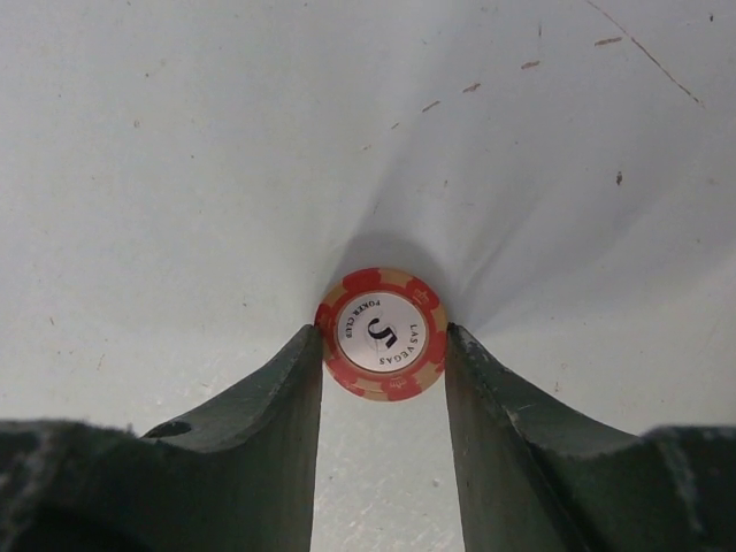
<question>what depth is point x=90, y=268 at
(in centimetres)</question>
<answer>Depth: 15.3 cm.</answer>
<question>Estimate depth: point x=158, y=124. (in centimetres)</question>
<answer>13.6 cm from the camera.</answer>
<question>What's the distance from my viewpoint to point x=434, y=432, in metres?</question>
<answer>Maybe 0.165 m.</answer>
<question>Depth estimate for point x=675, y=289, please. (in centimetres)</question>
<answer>14.0 cm.</answer>
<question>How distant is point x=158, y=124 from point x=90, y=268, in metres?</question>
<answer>About 0.051 m, straight-line.</answer>
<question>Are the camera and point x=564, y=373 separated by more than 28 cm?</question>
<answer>No</answer>
